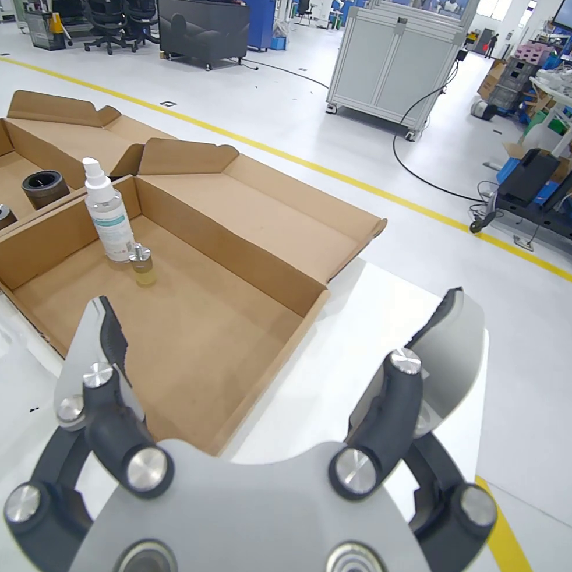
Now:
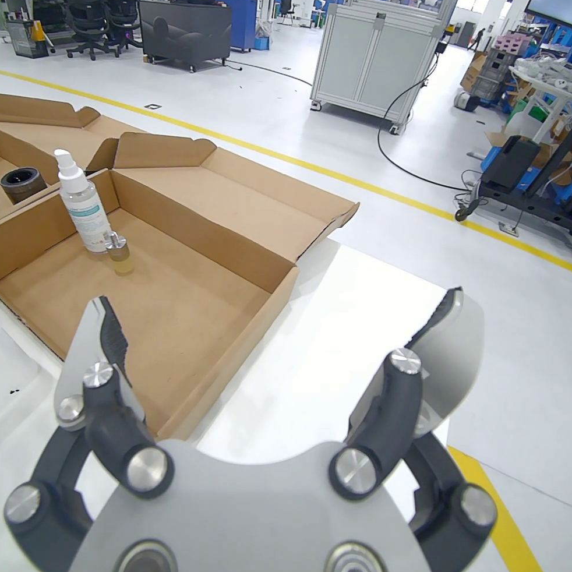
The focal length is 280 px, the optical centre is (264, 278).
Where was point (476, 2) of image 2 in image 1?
[496, 8]
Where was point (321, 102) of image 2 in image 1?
[337, 105]
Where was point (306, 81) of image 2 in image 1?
[322, 83]
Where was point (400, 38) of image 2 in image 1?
[420, 43]
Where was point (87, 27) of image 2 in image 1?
[105, 21]
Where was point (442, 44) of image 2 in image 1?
[463, 51]
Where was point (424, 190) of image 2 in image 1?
[439, 199]
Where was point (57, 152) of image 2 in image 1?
[85, 160]
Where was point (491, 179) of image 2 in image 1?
[508, 192]
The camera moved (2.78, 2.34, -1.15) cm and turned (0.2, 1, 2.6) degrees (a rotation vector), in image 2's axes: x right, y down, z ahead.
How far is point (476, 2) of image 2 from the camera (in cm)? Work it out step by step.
In image 1: (496, 8)
Lens distortion: too large to triangulate
Estimated depth ≈ 461.5 cm
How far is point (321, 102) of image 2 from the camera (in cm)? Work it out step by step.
In image 1: (337, 105)
Lens distortion: small
Corrected for the turn = (337, 105) rotated by (-0.2, -1, -2.6) degrees = (324, 104)
Shift in x = 324 - 321 = 3 px, too small to triangulate
Estimated depth ≈ 281.8 cm
